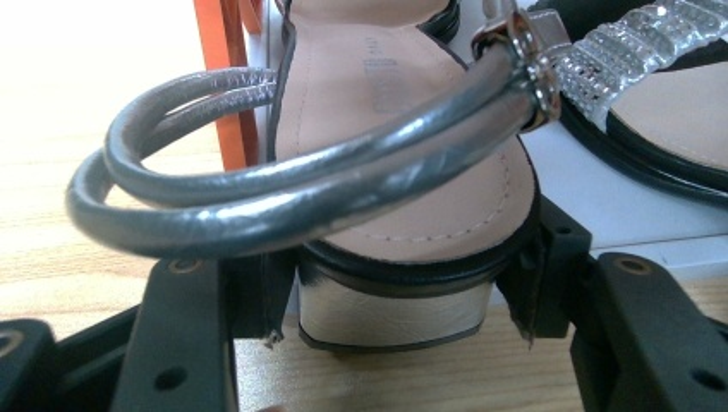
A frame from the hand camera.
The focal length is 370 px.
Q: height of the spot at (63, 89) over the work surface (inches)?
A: 0.0 in
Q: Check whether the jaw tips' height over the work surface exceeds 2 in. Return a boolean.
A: false
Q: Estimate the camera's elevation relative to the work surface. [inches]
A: 4.6 in
